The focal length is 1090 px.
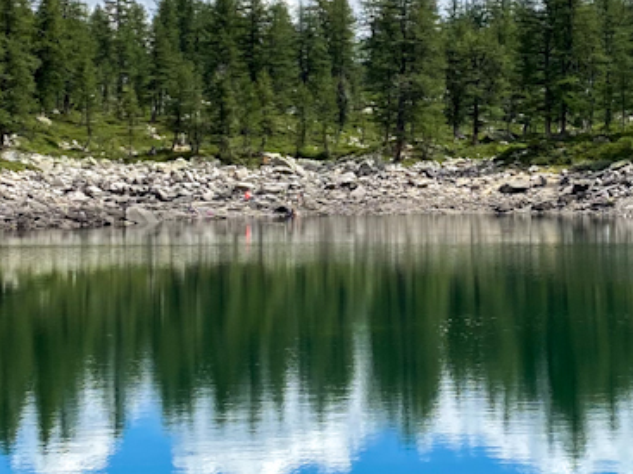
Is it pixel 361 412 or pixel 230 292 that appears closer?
pixel 361 412

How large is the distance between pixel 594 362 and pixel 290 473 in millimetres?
10634

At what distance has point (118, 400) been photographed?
2483 centimetres

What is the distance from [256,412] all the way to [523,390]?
5.86 m

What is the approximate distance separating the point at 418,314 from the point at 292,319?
158 inches

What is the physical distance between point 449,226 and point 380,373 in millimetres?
48034

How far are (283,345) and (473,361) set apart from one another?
5886mm

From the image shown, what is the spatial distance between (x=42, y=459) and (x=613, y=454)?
9933mm

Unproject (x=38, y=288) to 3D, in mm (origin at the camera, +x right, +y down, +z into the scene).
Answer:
(-10214, 1821, 42976)

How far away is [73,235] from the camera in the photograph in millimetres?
69342

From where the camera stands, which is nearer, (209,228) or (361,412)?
(361,412)

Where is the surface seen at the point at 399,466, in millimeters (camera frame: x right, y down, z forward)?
(1470, 3858, 18970)

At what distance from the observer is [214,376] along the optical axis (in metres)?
27.0

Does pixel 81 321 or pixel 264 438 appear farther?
pixel 81 321

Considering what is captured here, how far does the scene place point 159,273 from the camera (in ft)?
158

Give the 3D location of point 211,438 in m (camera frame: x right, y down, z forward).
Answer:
(-1.87, 3.71, 21.22)

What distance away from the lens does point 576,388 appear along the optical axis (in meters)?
24.0

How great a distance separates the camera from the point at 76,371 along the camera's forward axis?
27853 mm

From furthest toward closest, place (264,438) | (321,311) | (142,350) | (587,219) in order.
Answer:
1. (587,219)
2. (321,311)
3. (142,350)
4. (264,438)

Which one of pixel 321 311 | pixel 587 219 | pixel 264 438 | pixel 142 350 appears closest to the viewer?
pixel 264 438

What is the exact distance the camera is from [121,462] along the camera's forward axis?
19720 millimetres

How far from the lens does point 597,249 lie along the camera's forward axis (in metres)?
53.9

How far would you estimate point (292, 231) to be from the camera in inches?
2835
